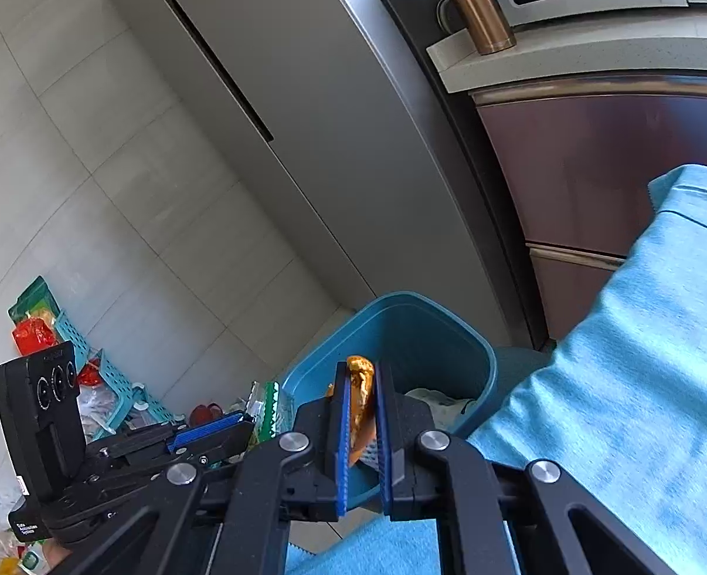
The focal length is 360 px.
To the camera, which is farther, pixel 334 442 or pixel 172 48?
pixel 172 48

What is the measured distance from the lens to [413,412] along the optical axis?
0.303 ft

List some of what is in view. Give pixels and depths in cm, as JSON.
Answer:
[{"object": "table", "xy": [650, 406], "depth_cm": 12.4}, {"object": "orange peel", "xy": [360, 406], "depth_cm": 11.0}]

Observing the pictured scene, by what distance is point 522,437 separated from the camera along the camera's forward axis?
157 millimetres

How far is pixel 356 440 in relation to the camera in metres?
0.109

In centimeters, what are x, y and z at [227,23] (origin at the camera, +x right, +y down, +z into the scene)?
(-26.9, -55.6, 57.8)

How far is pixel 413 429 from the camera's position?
8.5 centimetres

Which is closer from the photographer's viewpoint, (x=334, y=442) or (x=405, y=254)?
(x=334, y=442)

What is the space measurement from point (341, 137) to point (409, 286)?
45.1cm

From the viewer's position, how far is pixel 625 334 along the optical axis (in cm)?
15.5

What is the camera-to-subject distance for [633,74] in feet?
0.916

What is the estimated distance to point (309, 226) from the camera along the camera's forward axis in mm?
1143

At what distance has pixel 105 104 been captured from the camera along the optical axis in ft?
3.080

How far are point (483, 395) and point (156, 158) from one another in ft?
4.260

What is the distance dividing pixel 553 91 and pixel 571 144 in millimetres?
85

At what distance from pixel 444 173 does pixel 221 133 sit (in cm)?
83.1

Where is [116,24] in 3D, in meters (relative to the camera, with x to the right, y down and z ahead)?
(-0.893, -0.978, 0.849)

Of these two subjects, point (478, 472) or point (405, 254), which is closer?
point (478, 472)
